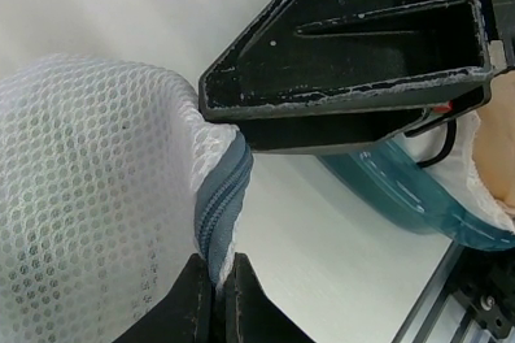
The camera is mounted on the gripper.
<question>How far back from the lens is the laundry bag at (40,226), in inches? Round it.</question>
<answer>Estimated at 7 in.</answer>
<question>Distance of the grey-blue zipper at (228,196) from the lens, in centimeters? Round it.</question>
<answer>Looks like 13 cm.</answer>
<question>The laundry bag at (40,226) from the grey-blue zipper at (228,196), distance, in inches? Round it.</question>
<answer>I'd say 3 in.</answer>
